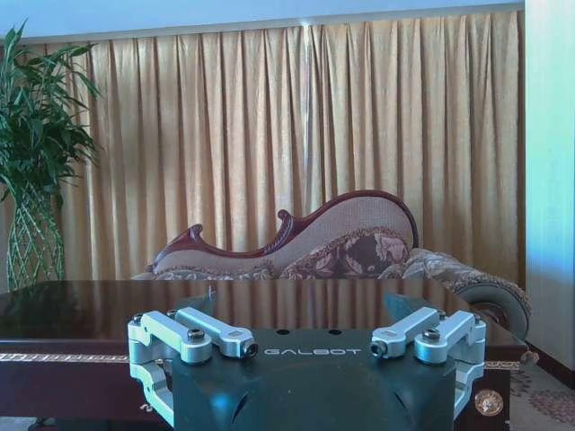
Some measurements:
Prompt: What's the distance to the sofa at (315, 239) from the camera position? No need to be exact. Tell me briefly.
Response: Approximately 2.1 m.

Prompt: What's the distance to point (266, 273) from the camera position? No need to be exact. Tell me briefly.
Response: Approximately 2.0 m.

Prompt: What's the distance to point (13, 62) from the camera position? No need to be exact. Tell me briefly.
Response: Approximately 2.2 m.

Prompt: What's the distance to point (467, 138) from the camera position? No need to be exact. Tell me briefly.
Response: Approximately 2.6 m.

